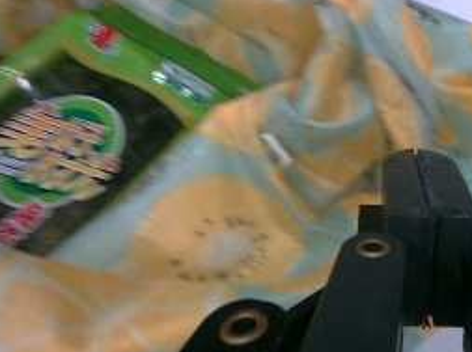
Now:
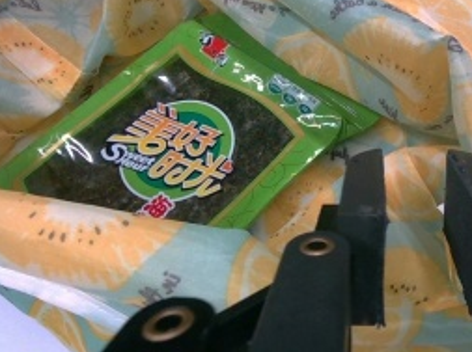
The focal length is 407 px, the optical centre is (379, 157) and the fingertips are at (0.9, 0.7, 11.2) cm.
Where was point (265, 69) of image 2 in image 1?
[159, 58]
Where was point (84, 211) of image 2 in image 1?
out of view
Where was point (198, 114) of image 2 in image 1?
[82, 110]
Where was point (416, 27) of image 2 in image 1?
out of view
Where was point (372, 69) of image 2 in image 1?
[249, 39]
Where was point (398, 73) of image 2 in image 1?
[269, 37]
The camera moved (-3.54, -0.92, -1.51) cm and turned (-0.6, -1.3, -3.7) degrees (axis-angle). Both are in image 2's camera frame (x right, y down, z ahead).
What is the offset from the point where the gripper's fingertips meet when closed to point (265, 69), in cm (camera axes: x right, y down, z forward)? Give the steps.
In image 1: (159, 58)
Lens distortion: small
With the camera's turn undone = (159, 58) rotated by (0.6, 1.3, 3.7) degrees = (177, 41)
Disparity in x = 177 - 265 = -88 px
Pixels from centre = 177 - 379 = -202 px
Depth = (focal length * move right - pixels from centre * move ahead) / disparity = (407 * (-3.54) - (-202) * (-1.51)) / (-88) = (-1440.78 - 305.02) / (-88) = -1745.8 / (-88) = 19.8 cm
Right of the camera = (x - centre x) * depth / focal length = (265 - 379) * 19.8 / 407 = -5.5 cm
Down from the camera = (y - centre y) * depth / focal length = (69 - 157) * 19.8 / 407 = -4.3 cm
Offset = (right, down, depth) - fingertips = (-5.5, -4.3, 19.8) - (0.9, 0.7, 11.2) = (-6.4, -5.0, 8.6) cm
Would the fingertips close on that exact spot? no
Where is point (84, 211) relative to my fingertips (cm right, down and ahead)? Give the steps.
In image 1: out of view, so can't triangulate
Depth ~ 10.0 cm
Right of the camera = (x - centre x) * depth / focal length = (84 - 379) * 10.0 / 407 = -7.2 cm
Down from the camera = (y - centre y) * depth / focal length = (211 - 157) * 10.0 / 407 = 1.3 cm
Offset = (right, down, depth) - fingertips = (-7.2, 1.3, 10.0) - (0.9, 0.7, 11.2) = (-8.1, 0.6, -1.2) cm
Would the fingertips close on that exact spot? no
